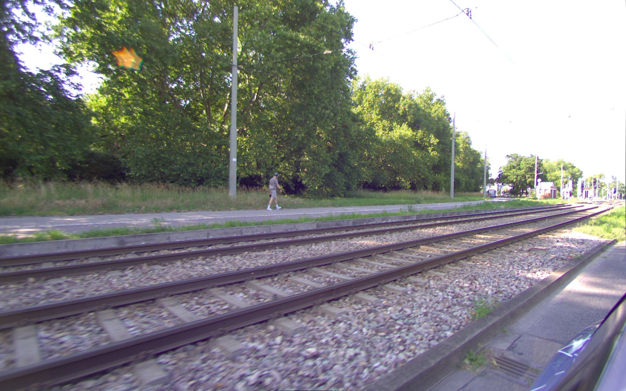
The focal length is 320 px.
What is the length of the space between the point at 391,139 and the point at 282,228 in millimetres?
43322

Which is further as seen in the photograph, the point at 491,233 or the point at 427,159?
the point at 427,159

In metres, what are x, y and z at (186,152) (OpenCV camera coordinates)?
(-8.29, -2.60, 21.93)

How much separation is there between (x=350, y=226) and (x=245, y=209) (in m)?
5.67

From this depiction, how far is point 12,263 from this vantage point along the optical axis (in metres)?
5.36

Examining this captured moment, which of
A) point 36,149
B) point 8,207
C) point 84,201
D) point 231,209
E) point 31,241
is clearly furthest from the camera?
point 36,149

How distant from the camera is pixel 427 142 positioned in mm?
56584

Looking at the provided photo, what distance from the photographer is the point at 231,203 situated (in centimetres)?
1528

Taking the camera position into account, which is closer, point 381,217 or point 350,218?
point 350,218

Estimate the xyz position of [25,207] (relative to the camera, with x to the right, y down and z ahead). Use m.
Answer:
(-9.01, 0.48, 10.29)

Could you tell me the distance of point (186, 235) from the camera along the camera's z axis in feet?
26.6

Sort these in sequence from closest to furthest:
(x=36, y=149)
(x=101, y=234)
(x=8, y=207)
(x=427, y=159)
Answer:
(x=101, y=234)
(x=8, y=207)
(x=36, y=149)
(x=427, y=159)

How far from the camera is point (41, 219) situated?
9236 mm

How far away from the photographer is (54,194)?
11739 millimetres

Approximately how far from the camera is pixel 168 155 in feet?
69.4

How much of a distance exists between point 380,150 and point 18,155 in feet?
150

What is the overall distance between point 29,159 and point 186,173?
25.6 feet

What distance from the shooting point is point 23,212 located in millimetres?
9803

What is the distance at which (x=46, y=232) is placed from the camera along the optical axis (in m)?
6.54

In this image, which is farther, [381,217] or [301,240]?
[381,217]

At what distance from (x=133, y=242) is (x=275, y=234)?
3.48 metres

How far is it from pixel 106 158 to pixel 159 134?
9969 mm

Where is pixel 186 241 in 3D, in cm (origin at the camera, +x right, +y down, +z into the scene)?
(-277, 109, 734)
